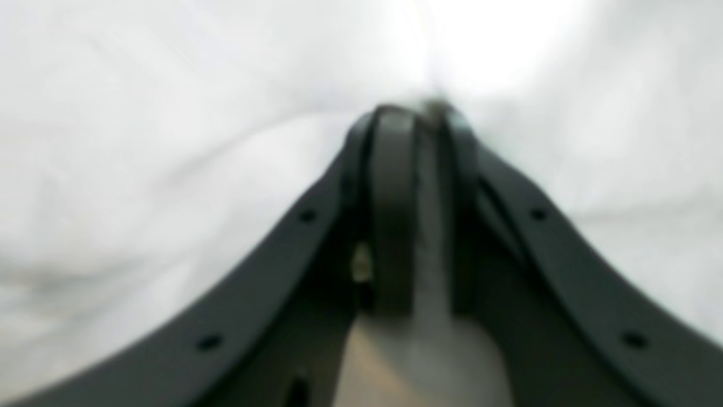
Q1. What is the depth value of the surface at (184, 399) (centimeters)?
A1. Approximately 5.3 cm

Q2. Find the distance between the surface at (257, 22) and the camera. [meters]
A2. Approximately 0.125 m

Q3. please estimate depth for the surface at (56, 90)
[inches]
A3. Approximately 5.6 in

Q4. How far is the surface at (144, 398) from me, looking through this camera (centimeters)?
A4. Approximately 5.4 cm

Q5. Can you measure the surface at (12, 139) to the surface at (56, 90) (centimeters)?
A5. Approximately 1.9 cm

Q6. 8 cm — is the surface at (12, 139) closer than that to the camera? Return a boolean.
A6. False

